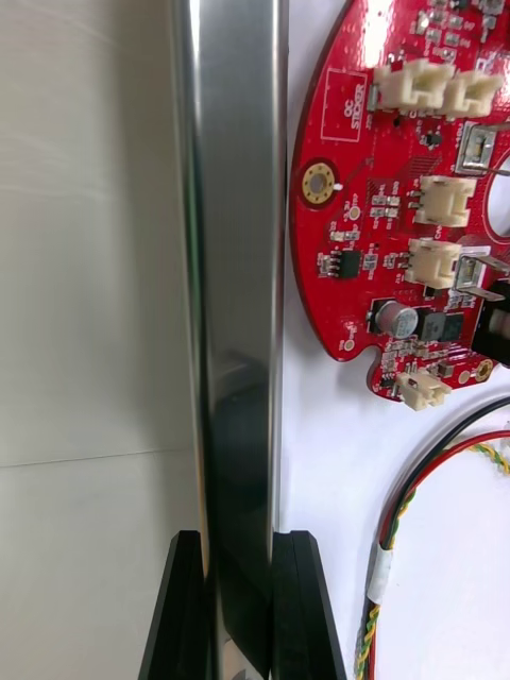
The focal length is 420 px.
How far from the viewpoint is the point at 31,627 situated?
0.14 metres

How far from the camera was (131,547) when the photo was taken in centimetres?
13.3

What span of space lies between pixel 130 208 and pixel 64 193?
0.046 feet

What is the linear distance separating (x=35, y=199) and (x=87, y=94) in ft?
0.08

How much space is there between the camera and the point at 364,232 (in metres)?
0.11

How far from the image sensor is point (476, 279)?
12.1 centimetres

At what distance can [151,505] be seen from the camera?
0.13 metres

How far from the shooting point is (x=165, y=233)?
0.10 m

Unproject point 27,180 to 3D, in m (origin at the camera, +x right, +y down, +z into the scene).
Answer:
(-0.047, -0.034, 0.088)

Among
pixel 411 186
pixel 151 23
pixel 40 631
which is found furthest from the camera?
pixel 40 631

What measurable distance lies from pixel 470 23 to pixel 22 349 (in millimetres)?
129

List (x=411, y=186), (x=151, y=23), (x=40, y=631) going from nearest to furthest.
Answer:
(x=151, y=23)
(x=411, y=186)
(x=40, y=631)

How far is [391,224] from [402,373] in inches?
1.77

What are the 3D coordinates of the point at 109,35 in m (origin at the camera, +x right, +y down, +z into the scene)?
(-0.027, -0.060, 0.082)

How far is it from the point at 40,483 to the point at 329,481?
94 mm

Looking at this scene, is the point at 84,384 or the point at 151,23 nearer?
the point at 151,23

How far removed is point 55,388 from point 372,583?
15.3 cm

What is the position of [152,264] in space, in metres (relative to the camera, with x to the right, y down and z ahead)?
(-0.022, -0.018, 0.100)

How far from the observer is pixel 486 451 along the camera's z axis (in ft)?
0.54

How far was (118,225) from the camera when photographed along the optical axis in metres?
0.10

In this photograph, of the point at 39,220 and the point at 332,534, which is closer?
the point at 39,220

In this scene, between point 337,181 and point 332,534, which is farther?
point 332,534

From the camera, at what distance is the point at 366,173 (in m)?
0.10
